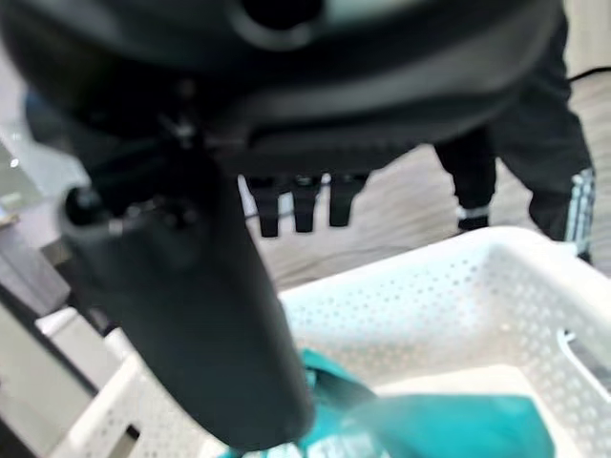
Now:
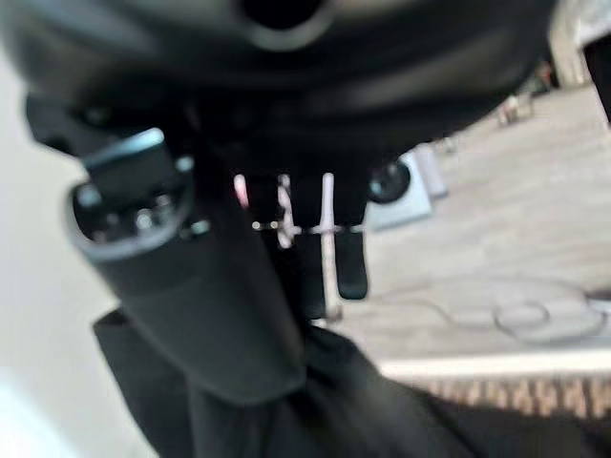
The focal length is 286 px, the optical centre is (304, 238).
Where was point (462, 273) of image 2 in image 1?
[336, 244]
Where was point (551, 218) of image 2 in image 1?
[396, 190]
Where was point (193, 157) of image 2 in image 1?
on the gripper
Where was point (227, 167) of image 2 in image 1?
on the gripper
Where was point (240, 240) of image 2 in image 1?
on the gripper
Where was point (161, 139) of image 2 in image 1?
moved
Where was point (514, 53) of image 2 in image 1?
on the gripper
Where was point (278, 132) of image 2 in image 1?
on the gripper
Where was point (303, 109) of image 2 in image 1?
on the gripper
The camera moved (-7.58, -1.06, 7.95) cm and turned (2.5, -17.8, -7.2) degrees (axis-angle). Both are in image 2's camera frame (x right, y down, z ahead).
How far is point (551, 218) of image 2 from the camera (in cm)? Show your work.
Match in image 1: (396, 190)
Lens distortion: small
Corrected for the turn = (396, 190) rotated by (-2.5, 17.8, 7.2) degrees = (514, 216)
Shift in x = 514 - 551 = -37 px
Pixels from centre = 514 - 304 = 210 px
Depth = (focal length × move right - pixels from centre × move ahead) / shift = (286 × (-7.58) - 210 × 7.95) / (-37) = (-2167.88 - 1669.5) / (-37) = -3837.38 / (-37) = 103.7 cm
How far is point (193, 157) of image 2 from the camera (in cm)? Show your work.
Match in image 1: it moves with the camera, so can't triangulate
Depth ≈ 6.0 cm
